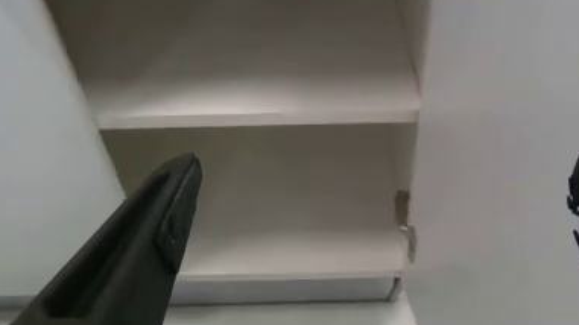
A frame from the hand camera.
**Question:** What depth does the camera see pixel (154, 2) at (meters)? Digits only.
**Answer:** 0.784

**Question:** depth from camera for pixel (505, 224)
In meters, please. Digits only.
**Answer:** 0.346

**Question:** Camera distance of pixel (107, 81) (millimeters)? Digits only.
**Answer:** 630

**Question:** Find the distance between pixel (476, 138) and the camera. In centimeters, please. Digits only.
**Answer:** 38.6

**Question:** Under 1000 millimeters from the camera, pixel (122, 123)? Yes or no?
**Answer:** yes

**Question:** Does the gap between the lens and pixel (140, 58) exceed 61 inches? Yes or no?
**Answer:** no

